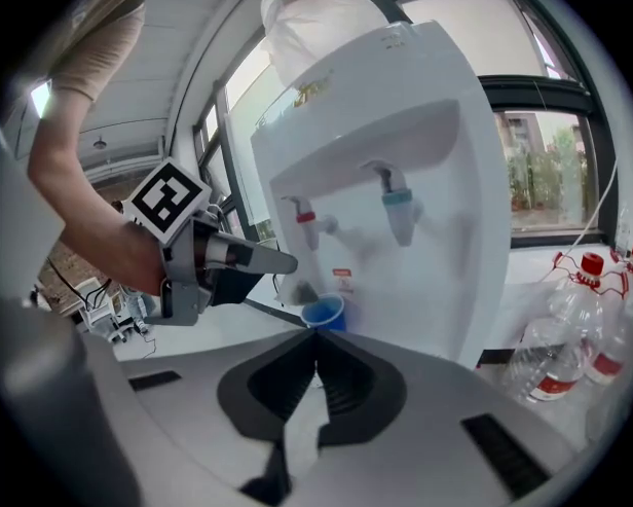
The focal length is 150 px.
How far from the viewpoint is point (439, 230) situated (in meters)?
0.125

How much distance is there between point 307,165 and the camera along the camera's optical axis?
16.9 cm

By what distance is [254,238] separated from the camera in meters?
1.527

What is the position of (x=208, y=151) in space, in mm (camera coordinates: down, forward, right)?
(-1288, 1527, -1382)

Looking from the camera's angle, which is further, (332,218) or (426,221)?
(332,218)

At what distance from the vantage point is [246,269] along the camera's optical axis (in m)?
0.154

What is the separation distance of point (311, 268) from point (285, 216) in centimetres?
9.5

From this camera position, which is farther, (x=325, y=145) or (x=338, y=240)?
(x=338, y=240)

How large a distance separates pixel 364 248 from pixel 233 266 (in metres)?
0.152

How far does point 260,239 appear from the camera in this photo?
1.570 meters

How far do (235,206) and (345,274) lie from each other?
5.095 ft

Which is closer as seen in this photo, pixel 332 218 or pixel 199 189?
pixel 199 189

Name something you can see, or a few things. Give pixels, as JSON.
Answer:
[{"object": "white water dispenser", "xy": [401, 182]}, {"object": "blue cup", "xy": [324, 313]}]

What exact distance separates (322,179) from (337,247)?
9.2 cm

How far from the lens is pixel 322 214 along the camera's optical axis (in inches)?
8.11

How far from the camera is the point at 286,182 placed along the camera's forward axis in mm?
205

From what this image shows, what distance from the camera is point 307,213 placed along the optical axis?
0.177 metres

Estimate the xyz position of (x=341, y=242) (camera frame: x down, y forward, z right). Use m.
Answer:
(-0.015, 0.205, 0.034)
